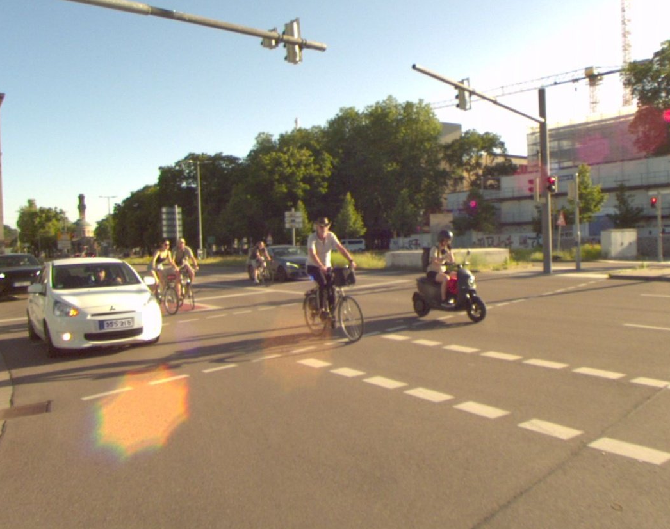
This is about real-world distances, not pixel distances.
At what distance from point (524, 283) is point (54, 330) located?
12884 millimetres

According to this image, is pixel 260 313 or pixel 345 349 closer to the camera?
pixel 345 349

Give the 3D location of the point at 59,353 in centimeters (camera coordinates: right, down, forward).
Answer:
(-393, 127, 869)

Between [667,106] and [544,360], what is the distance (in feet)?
204

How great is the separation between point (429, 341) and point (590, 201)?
30.7 meters

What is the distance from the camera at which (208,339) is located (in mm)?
10611

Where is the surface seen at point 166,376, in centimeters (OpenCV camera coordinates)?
(-218, 147, 785)

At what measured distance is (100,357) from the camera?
9.43 meters

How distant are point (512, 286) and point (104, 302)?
11.2 m

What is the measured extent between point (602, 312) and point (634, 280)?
5.90 m

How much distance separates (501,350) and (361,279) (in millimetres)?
14117

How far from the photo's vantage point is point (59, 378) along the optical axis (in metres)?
8.27

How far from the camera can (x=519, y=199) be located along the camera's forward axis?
64.6 meters

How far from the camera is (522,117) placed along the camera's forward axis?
18.0 m

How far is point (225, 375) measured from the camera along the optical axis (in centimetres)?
778

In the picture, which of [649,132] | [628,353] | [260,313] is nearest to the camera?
[628,353]

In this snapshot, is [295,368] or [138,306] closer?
[295,368]

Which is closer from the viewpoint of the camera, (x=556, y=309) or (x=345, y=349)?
(x=345, y=349)

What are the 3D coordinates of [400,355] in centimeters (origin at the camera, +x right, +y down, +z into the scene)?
(95, 127, 813)

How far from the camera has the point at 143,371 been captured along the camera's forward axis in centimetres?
822

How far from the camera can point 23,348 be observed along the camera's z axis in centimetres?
1098

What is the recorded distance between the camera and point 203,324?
12.7m

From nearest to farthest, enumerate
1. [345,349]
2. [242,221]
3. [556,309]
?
[345,349], [556,309], [242,221]
